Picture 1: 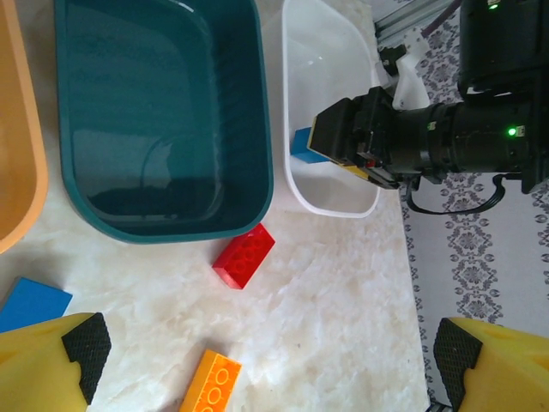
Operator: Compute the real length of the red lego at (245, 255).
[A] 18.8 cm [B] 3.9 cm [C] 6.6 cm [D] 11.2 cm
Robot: [C] 6.6 cm
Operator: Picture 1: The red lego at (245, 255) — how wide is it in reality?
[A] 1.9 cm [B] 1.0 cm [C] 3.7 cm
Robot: [C] 3.7 cm
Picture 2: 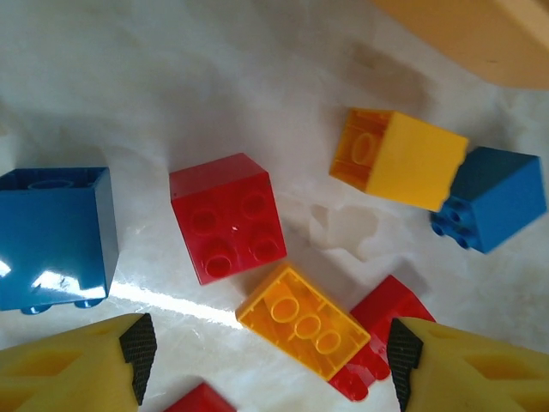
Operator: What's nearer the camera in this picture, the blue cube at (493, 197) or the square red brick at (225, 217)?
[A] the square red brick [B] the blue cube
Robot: [A] the square red brick
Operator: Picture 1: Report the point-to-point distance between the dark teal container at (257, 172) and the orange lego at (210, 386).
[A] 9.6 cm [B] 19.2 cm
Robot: [B] 19.2 cm
